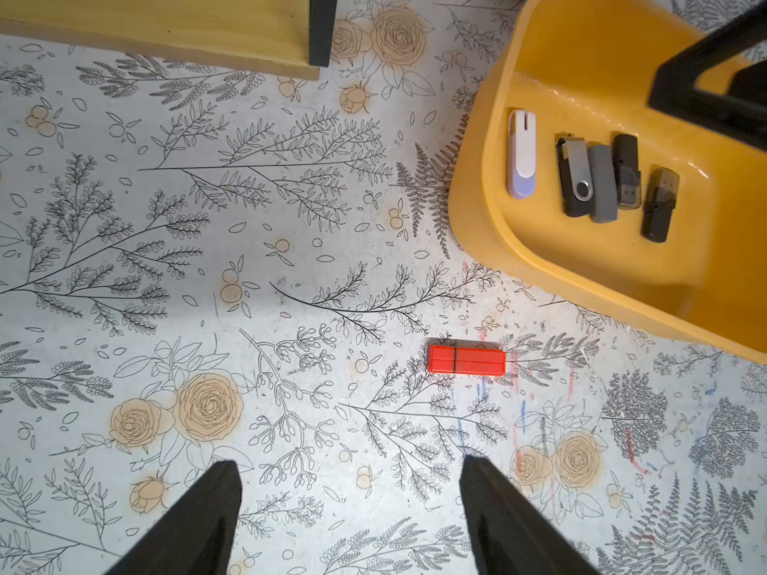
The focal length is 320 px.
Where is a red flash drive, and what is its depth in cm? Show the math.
Pixel: (449, 360)
Opposite edges: (428, 358), (505, 364)
Size in the image = √((505 − 428)² + (364 − 358)²) = 77 px
Real size ≈ 5.5 cm
Distance from the camera = focal length × real size / size in the image = 320 × 5.5 / 77 = 22.9 cm
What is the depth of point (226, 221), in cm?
20.3
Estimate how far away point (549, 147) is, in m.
0.243
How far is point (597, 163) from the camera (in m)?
0.242
